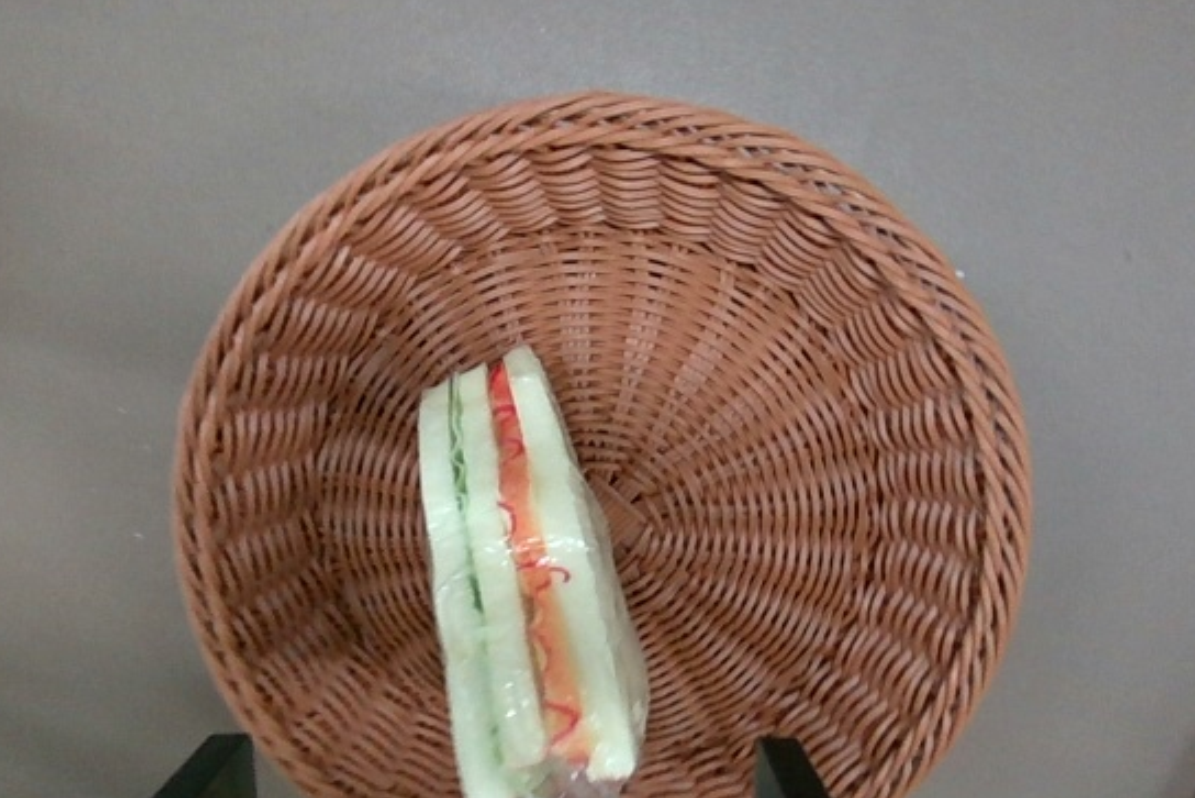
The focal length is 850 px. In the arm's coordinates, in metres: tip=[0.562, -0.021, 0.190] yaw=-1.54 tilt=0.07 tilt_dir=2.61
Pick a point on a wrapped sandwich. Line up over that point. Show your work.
Wrapped sandwich: at (526, 618)
Where the gripper would land: (543, 585)
Error right in the picture ≈ -0.005 m
Error up in the picture ≈ -0.008 m
Picture right, in the arm's axes = (cos(yaw), sin(yaw)) = (cos(-1.54), sin(-1.54)) = (0.031, -1.000)
Picture up, in the arm's axes = (-sin(yaw), cos(yaw)) = (1.000, 0.031)
Move = error right · picture right + error up · picture up = -0.005 · (0.031, -1.000) + (-0.008) · (1.000, 0.031) = (-0.008, 0.005) m
New position = tip + move = (0.562, -0.021) + (-0.008, 0.005) = (0.554, -0.016) m
Distance to move = √((-0.008)² + 0.005²) = 0.009 m
Lined up already (within 0.02 m)? 0.009 < 0.02, so yes
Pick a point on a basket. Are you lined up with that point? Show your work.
Basket: at (811, 486)
Where the gripper would land: (543, 585)
Error right in the picture ≈ 0.096 m
Error up in the picture ≈ 0.012 m
Picture right, in the arm's axes = (cos(yaw), sin(yaw)) = (cos(-1.54), sin(-1.54)) = (0.031, -1.000)
Picture up, in the arm's axes = (-sin(yaw), cos(yaw)) = (1.000, 0.031)
Move = error right · picture right + error up · picture up = 0.096 · (0.031, -1.000) + 0.012 · (1.000, 0.031) = (0.015, -0.096) m
New position = tip + move = (0.562, -0.021) + (0.015, -0.096) = (0.577, -0.117) m
Distance to move = √(0.015² + (-0.096)²) = 0.097 m
Lined up (within 0.02 m)? 0.097 ≥ 0.02, so no
